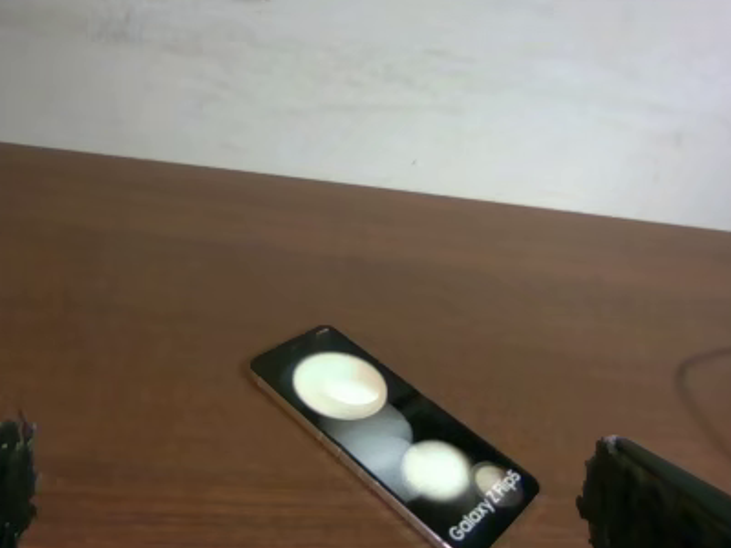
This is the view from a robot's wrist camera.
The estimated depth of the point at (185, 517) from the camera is 26.9cm.
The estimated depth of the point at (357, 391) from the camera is 35.4cm.
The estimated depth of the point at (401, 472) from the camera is 31.2cm.
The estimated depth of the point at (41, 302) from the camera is 37.4cm.
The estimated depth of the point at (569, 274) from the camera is 54.0cm.
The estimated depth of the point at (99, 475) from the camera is 27.7cm.
